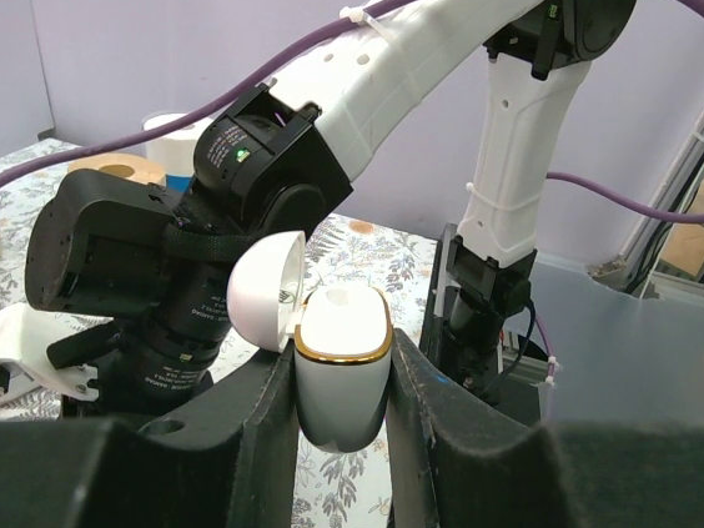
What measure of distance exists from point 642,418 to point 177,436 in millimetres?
607

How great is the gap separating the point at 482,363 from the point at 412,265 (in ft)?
0.691

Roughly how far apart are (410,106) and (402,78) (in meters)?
0.019

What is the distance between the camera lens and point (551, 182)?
0.771 m

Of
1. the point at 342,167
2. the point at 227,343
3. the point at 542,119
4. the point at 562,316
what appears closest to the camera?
the point at 342,167

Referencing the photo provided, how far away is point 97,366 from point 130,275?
87mm

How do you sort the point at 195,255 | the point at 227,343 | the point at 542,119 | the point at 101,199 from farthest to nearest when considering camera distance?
the point at 227,343
the point at 542,119
the point at 195,255
the point at 101,199

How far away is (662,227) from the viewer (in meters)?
0.722

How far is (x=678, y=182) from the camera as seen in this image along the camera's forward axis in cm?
69.7

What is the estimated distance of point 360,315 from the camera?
0.385 ft

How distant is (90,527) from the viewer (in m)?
0.032

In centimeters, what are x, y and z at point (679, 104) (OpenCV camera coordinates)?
(44.9, -21.9, 67.1)

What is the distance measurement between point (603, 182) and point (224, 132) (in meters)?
0.660

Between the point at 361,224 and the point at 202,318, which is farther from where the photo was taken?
the point at 361,224

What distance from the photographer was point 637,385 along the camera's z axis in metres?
0.588

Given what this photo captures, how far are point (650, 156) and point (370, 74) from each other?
0.621 m

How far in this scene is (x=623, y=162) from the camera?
2.385 ft

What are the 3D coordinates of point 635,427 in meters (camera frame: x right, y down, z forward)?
(0.020, 0.012, 0.035)

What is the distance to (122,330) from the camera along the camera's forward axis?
0.279 metres

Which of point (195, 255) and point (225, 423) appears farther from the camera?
point (195, 255)

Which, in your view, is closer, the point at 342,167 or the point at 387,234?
the point at 342,167

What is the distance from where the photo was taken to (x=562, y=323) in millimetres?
668

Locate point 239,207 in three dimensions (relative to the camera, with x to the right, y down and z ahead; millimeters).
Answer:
(-59, -29, 255)
